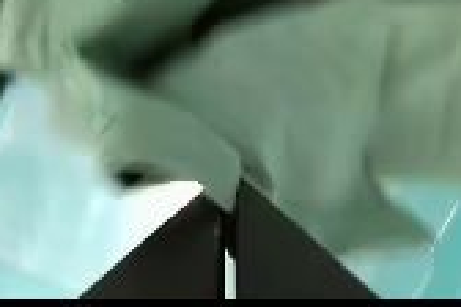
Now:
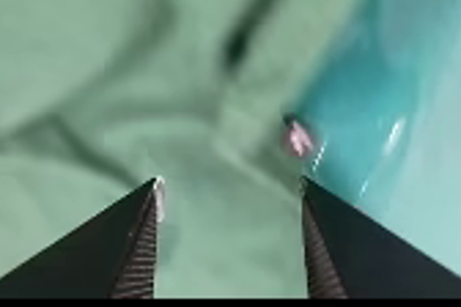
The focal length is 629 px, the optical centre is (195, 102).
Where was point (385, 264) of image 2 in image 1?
on the gripper
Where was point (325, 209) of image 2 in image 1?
on the gripper
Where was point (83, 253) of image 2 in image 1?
on the gripper
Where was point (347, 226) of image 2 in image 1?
on the gripper
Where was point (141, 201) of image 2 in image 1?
on the gripper
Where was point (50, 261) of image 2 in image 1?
on the gripper
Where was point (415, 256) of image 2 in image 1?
on the gripper
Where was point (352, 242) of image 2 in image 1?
on the gripper
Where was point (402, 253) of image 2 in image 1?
on the gripper
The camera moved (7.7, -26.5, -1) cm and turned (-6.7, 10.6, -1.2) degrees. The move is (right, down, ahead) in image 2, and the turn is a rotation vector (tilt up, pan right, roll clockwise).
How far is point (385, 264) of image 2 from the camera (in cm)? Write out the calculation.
Same point in image 1: it moves with the camera, so can't triangulate
Estimated depth ≈ 11.9 cm
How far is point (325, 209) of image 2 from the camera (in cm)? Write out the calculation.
Same point in image 1: it moves with the camera, so can't triangulate
Estimated depth ≈ 15.0 cm
